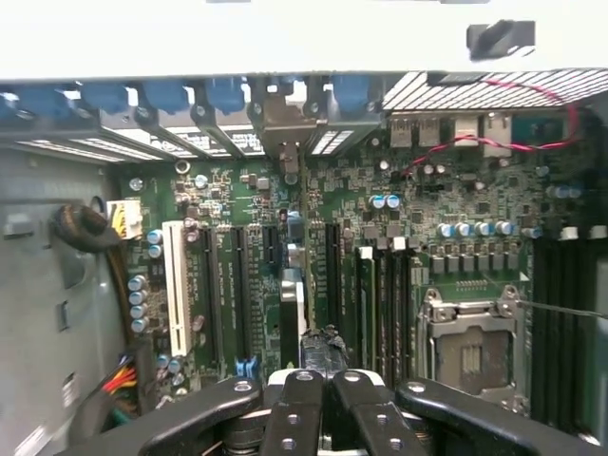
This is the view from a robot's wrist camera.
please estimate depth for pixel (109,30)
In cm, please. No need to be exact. Somewhere near 9 cm.
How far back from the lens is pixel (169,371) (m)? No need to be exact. Approximately 0.25 m.
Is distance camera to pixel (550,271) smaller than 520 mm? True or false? true
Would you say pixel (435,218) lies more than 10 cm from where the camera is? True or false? true
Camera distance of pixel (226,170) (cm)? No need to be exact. Estimated at 24 cm.
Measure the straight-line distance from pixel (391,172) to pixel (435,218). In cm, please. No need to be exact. 4 cm
